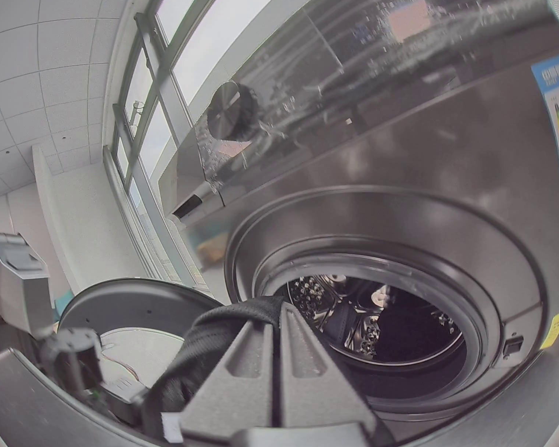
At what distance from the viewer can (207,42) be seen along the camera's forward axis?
0.872 metres

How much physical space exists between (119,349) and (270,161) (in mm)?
400

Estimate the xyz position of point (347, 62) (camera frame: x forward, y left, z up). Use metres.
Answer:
(0.096, -0.046, 0.103)

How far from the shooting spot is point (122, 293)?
256mm

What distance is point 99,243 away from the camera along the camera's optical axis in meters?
2.547

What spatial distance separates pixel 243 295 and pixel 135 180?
2798 millimetres

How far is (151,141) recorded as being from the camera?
1.794 m

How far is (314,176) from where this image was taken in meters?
0.155

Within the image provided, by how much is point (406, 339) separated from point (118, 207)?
13.688 feet

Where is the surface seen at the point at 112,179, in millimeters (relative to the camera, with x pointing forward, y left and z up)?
(2777, 3114, 757)

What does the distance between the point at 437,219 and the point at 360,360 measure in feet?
1.189

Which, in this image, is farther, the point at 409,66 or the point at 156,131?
the point at 156,131

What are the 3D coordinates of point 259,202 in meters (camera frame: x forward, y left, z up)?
(0.203, 0.022, 0.022)

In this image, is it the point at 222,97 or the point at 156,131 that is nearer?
the point at 222,97

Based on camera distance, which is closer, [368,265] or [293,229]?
[368,265]

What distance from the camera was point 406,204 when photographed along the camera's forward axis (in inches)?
4.91

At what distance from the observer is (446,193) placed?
0.340 feet

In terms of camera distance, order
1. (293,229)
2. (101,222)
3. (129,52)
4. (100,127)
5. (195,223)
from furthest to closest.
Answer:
1. (101,222)
2. (100,127)
3. (129,52)
4. (195,223)
5. (293,229)

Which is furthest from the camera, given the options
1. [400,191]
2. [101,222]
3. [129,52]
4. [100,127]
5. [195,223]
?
[101,222]

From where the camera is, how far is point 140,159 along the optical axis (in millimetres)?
2174

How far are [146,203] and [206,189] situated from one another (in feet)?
8.615

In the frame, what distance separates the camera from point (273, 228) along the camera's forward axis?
8.44 inches

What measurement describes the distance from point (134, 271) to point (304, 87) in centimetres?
386.5
